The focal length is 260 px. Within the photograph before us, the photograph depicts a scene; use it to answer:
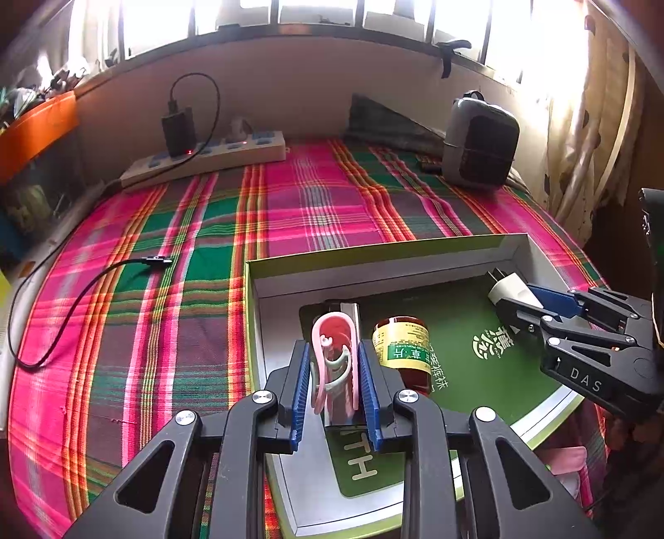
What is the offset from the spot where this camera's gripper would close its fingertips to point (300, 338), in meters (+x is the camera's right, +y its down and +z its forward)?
(-0.018, -0.001, 0.019)

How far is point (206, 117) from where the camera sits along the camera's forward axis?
0.32m

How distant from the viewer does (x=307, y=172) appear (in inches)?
11.71

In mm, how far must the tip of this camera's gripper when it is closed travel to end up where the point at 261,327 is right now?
48

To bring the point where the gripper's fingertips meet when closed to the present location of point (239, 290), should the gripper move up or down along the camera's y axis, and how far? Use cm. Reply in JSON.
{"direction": "up", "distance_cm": 2.9}

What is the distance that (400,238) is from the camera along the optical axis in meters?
0.22

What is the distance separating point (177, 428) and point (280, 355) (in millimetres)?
86

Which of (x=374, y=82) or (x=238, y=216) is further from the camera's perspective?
(x=374, y=82)

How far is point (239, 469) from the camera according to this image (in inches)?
1.77

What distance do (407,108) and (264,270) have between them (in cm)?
43.2

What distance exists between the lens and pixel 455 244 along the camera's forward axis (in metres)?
0.17

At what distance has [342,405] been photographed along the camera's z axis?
0.11m

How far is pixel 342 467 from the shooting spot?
0.10 metres

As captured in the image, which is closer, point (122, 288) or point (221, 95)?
point (122, 288)

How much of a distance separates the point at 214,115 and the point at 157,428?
1.423 feet

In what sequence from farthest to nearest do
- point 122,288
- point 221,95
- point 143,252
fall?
point 221,95 > point 143,252 > point 122,288

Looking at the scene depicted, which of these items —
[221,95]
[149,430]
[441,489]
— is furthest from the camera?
[221,95]

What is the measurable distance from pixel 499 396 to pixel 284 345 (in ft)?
0.47

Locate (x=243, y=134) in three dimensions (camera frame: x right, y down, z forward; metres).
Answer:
(-0.130, -0.218, 0.318)

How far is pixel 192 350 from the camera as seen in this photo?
0.453 ft

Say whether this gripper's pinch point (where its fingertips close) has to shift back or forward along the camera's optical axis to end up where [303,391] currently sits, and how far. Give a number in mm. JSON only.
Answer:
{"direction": "back", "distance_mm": 45}

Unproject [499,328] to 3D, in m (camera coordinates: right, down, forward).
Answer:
(0.126, 0.035, 0.160)

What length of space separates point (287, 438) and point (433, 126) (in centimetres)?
54.0

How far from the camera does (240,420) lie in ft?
0.21

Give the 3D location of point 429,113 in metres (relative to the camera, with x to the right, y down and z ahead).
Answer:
(0.189, -0.326, 0.390)

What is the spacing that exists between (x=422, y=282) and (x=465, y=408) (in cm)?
9.6

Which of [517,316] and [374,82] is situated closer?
[517,316]
